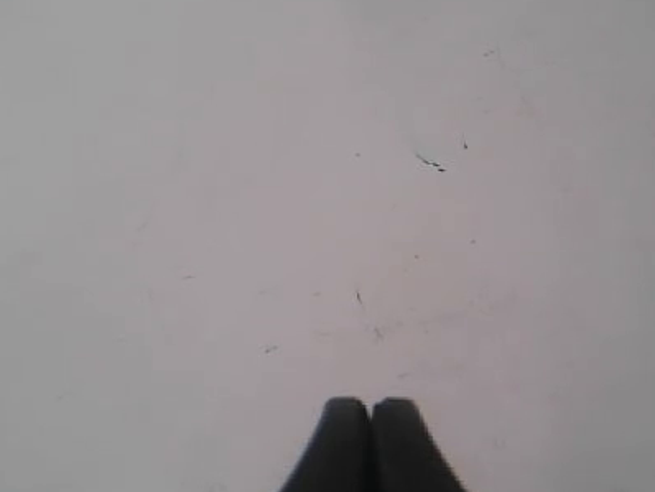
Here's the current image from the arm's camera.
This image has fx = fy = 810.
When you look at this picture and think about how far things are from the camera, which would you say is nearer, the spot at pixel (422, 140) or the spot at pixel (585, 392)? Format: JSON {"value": "spot at pixel (585, 392)"}
